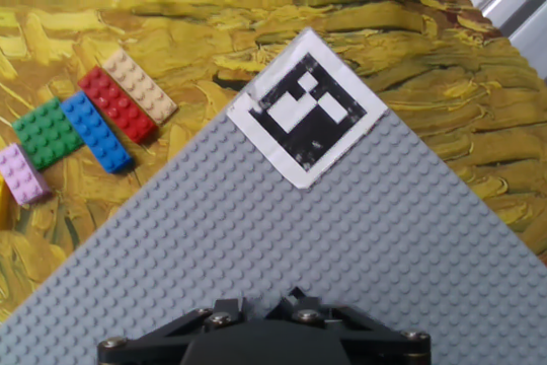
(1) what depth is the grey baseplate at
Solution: ~26.9 cm
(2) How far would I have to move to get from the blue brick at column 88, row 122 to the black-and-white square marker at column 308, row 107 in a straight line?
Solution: ~12.9 cm
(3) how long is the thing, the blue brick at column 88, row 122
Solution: ~5.1 cm
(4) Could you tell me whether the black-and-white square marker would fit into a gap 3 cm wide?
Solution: No
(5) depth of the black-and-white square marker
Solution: ~27.2 cm
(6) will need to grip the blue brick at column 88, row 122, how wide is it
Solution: ~1.5 cm
